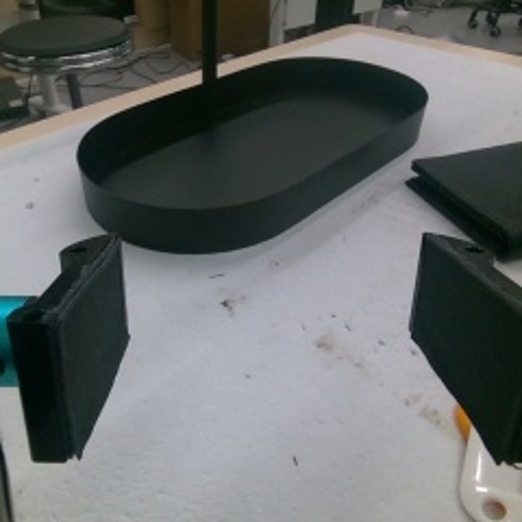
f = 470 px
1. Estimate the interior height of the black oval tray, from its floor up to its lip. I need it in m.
0.029
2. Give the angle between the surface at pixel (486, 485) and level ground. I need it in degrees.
2
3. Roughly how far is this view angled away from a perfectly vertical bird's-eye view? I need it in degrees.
51
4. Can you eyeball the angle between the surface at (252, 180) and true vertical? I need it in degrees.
89
